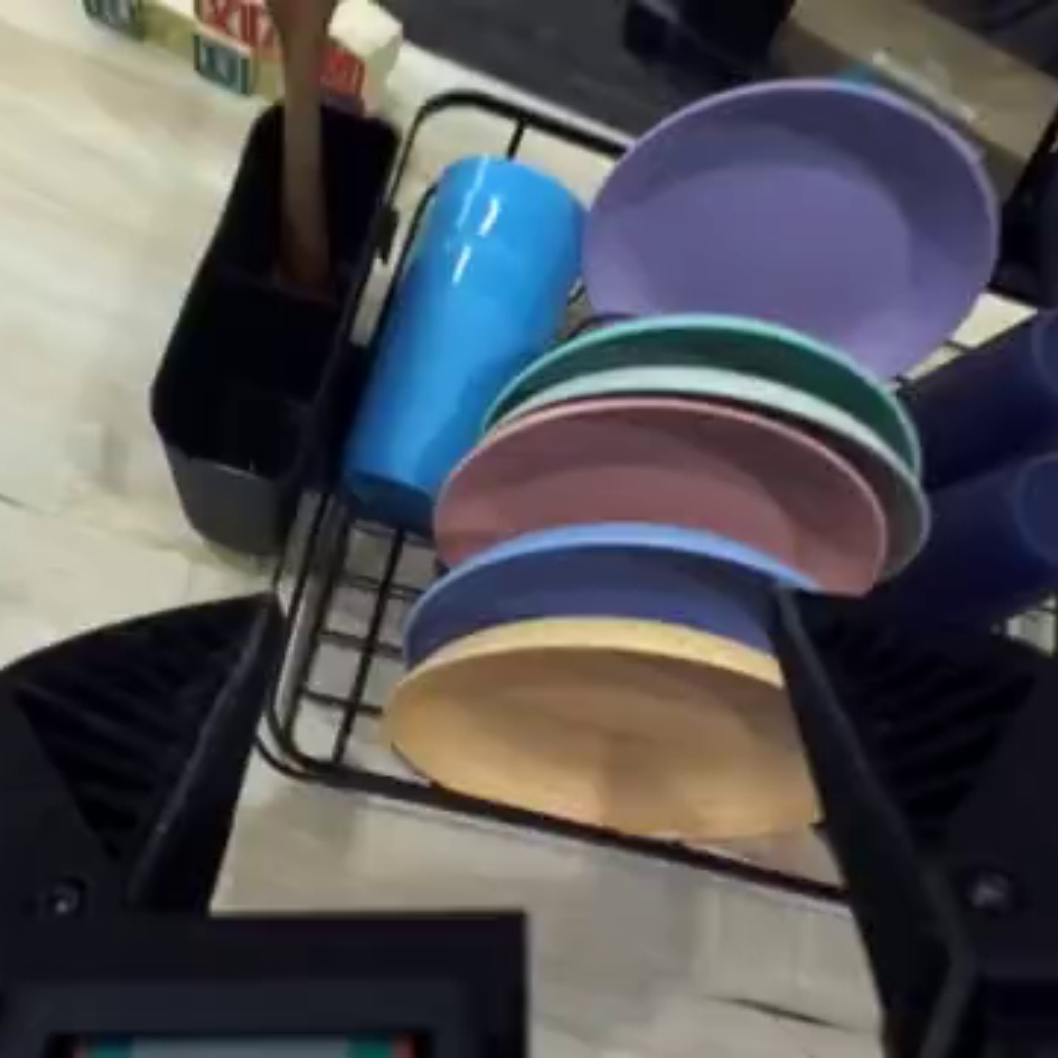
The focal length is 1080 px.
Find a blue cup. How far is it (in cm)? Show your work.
Position in the image: (492, 263)
Endpoints: (397, 524), (528, 168)
Apparent size = √((528 - 397)² + (524 - 168)²) = 379 px
Real size ≈ 16.2 cm
Depth = focal length · real size / apparent size = 1080 · 16.2 / 379 = 46.2 cm
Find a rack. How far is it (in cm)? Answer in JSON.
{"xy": [357, 571], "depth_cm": 48.2}
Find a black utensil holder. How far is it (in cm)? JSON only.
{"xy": [251, 383], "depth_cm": 46.6}
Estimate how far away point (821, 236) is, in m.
0.480
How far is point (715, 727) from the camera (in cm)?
40.3
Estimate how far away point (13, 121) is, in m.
0.515
